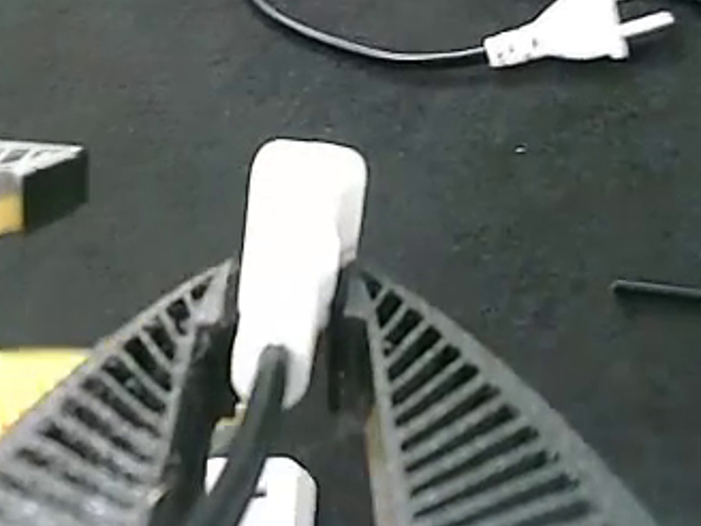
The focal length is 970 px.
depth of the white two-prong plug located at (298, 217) 128 millimetres
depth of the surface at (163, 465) 95 millimetres
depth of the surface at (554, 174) 269 millimetres
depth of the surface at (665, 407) 235 millimetres
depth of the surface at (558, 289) 254 millimetres
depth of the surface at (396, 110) 292 millimetres
